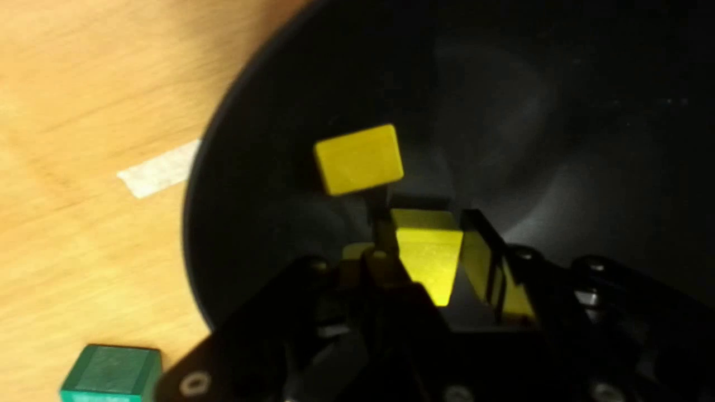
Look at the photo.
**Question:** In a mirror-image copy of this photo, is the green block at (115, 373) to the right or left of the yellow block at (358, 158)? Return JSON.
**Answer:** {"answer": "right"}

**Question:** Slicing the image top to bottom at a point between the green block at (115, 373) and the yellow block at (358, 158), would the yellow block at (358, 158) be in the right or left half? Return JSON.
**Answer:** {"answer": "right"}

